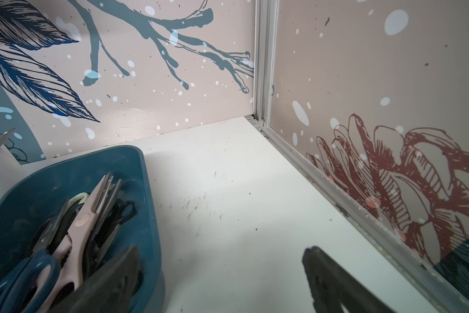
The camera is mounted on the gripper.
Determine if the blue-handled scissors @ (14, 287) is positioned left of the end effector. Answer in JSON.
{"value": true}
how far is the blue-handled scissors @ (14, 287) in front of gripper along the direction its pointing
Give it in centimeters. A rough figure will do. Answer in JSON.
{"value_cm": 2}
